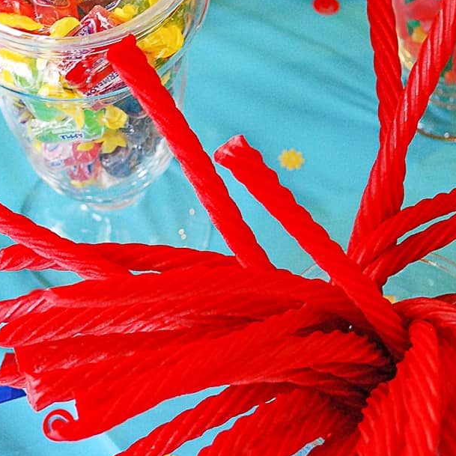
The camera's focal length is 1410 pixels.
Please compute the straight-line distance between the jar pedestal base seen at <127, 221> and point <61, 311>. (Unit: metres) 0.251
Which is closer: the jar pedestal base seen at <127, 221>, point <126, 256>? point <126, 256>
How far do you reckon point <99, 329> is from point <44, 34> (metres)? 0.170
